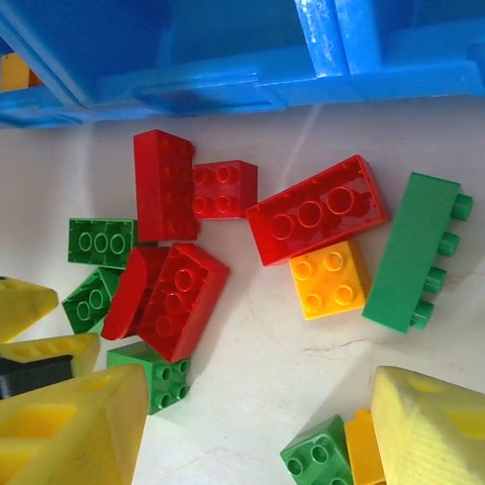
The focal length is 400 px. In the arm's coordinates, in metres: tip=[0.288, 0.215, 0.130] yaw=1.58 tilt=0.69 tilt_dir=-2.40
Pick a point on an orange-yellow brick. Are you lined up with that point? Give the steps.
Orange-yellow brick: at (361, 434)
Where the gripper would land if it went straight down: (374, 316)
Gap right in the image ≈ -0.002 m
Gap up in the image ≈ -0.052 m
Image right, in the arm's axes = (cos(yaw), sin(yaw)) = (cos(1.58), sin(1.58)) = (-0.009, 1.000)
Image up, in the arm's axes = (-sin(yaw), cos(yaw)) = (-1.000, -0.009)
Move = gap right · image right + gap up · image up = -0.002 · (-0.009, 1.000) + (-0.052) · (-1.000, -0.009) = (0.052, -0.002) m
Goal = tip + move = (0.288, 0.215) + (0.052, -0.002) = (0.340, 0.213) m
Distance to move = √(0.052² + (-0.002)²) = 0.052 m
Lined up (within 0.02 m)? 0.052 ≥ 0.02, so no
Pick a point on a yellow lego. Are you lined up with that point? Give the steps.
Yellow lego: at (331, 277)
Where the gripper would land if it went straight down: (374, 316)
Gap right in the image ≈ -0.015 m
Gap up in the image ≈ 0.020 m
Image right, in the arm's axes = (cos(yaw), sin(yaw)) = (cos(1.58), sin(1.58)) = (-0.009, 1.000)
Image up, in the arm's axes = (-sin(yaw), cos(yaw)) = (-1.000, -0.009)
Move = gap right · image right + gap up · image up = -0.015 · (-0.009, 1.000) + 0.020 · (-1.000, -0.009) = (-0.020, -0.015) m
Goal = tip + move = (0.288, 0.215) + (-0.020, -0.015) = (0.268, 0.200) m
Distance to move = √((-0.020)² + (-0.015)²) = 0.025 m
Lined up (within 0.02 m)? 0.025 ≥ 0.02, so no
